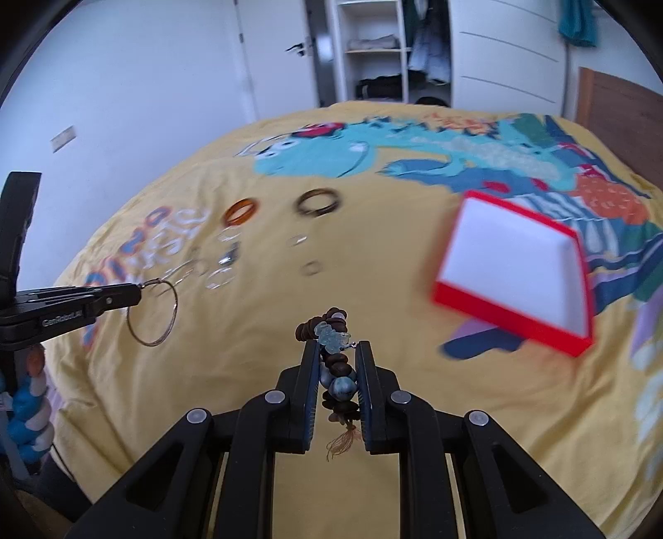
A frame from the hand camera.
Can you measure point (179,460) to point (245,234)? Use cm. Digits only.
39.2
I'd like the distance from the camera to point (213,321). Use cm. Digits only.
28.1
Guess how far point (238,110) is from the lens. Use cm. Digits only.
190.1
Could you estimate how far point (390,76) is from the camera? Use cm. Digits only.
132.8
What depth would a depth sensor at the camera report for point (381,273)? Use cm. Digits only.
30.4
